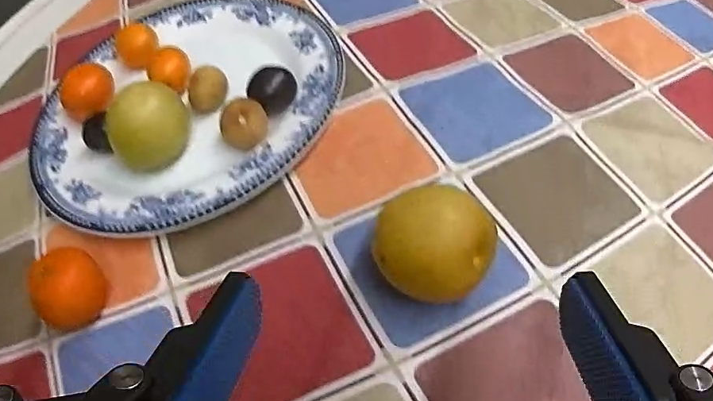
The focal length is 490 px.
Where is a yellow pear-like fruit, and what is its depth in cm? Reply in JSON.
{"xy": [433, 243], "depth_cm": 17.8}
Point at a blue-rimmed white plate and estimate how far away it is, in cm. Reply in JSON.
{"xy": [198, 194], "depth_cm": 23.0}
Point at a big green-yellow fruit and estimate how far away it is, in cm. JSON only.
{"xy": [148, 126], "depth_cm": 23.0}
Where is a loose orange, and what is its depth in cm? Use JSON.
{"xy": [68, 287], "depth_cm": 17.2}
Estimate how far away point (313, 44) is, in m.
0.312
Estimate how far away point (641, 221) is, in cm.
22.9
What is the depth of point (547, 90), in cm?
29.5
